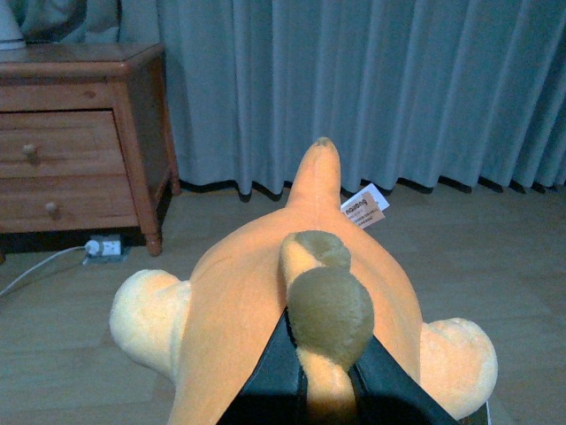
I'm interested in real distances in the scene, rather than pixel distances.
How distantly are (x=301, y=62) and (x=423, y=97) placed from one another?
430mm

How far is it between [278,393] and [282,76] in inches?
42.98

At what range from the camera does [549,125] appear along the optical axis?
1154mm

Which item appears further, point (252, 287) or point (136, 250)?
point (136, 250)

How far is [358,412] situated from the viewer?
0.216 feet

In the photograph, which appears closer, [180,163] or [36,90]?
[36,90]

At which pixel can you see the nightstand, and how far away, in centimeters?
[80, 116], 74.5 centimeters

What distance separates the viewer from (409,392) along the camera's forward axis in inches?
2.44

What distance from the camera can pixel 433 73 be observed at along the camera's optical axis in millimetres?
1132

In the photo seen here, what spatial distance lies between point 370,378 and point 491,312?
0.884 m

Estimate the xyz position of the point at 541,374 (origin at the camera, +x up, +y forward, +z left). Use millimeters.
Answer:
(-308, 676, -501)

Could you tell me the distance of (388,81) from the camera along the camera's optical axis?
3.742 feet

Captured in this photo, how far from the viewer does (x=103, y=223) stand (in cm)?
86.5

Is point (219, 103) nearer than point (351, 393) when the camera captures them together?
No

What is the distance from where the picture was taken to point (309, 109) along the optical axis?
118.8cm

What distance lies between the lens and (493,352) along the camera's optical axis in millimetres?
158

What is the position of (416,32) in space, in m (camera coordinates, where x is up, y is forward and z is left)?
(0.526, 1.001, -0.384)

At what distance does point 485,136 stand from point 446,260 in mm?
572

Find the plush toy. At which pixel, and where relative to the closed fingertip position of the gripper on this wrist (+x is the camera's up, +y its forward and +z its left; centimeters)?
(248, 310), offset (-0.5, 0.4, 1.8)
